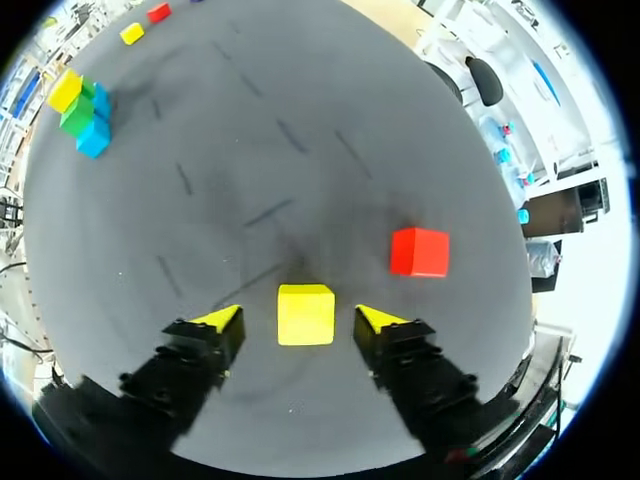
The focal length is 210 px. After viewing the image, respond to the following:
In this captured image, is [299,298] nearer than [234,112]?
Yes

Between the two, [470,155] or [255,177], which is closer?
[255,177]

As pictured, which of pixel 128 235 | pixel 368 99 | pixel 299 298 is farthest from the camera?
pixel 368 99

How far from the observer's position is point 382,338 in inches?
2.81

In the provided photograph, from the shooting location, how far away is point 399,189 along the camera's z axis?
0.149m

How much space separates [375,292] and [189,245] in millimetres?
135

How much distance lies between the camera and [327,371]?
13.3 centimetres

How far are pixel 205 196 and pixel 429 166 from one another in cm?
18.0

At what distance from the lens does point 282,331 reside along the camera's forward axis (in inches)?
4.15

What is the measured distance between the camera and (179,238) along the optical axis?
0.132 metres

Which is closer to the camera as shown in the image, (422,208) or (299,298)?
(299,298)

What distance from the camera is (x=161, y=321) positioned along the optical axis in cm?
12.5

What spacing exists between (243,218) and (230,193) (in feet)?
0.066

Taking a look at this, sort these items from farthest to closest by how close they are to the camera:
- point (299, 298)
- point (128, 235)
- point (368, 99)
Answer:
point (368, 99) > point (128, 235) > point (299, 298)

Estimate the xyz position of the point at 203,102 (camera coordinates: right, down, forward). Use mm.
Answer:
(-89, -113, 141)

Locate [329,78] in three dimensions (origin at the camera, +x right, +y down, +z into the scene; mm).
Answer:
(20, -139, 152)

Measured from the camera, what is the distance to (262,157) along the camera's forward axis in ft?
0.464

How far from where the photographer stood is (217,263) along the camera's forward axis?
0.133 metres

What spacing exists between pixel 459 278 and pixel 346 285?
0.109m

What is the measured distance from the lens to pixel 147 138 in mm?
134

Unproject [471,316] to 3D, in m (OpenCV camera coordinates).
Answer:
(0.160, 0.082, 0.148)

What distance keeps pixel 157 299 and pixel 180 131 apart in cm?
13.5

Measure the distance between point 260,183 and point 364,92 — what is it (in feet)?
0.410
